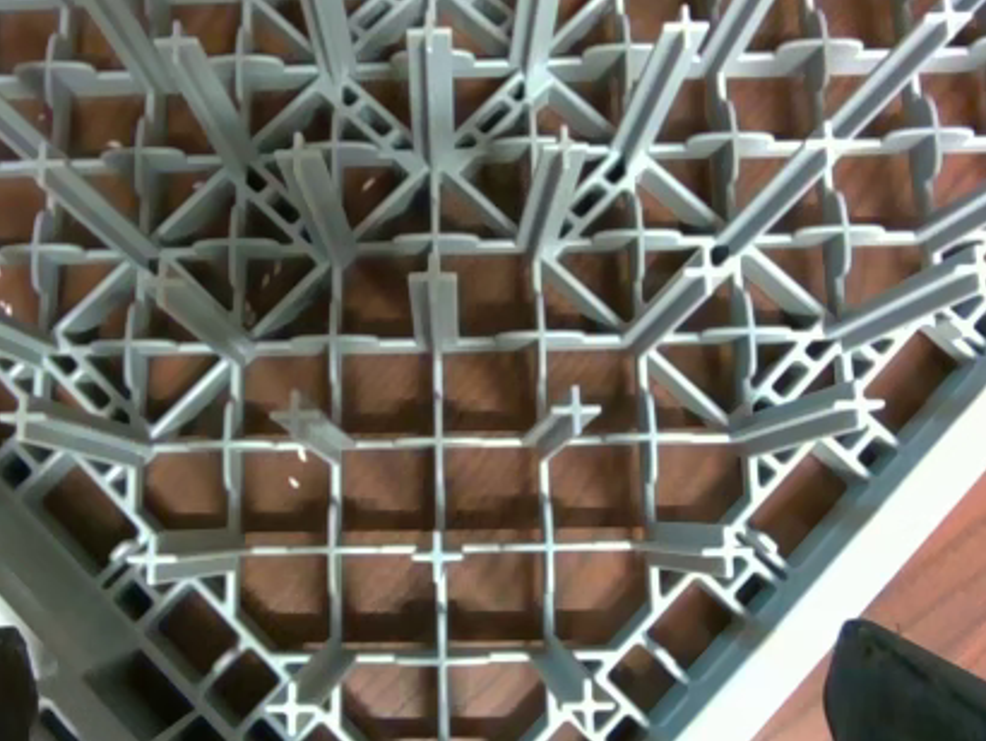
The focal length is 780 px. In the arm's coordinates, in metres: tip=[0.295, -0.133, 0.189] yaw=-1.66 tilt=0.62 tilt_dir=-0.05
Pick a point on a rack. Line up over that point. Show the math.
Rack: pixel (438, 338)
Where the gripper would land: (449, 605)
Gap right in the picture ≈ -0.003 m
Gap up in the picture ≈ 0.089 m
Picture right, in the arm's axes = (cos(yaw), sin(yaw)) = (cos(-1.66), sin(-1.66)) = (-0.089, -0.996)
Picture up, in the arm's axes = (-sin(yaw), cos(yaw)) = (0.996, -0.089)
Move = gap right · picture right + gap up · picture up = -0.003 · (-0.089, -0.996) + 0.089 · (0.996, -0.089) = (0.089, -0.005) m
Goal = tip + move = (0.295, -0.133) + (0.089, -0.005) = (0.384, -0.138) m
Distance to move = √(0.089² + (-0.005)²) = 0.089 m
Lined up before the move (within 0.02 m)? 0.089 ≥ 0.02, so no
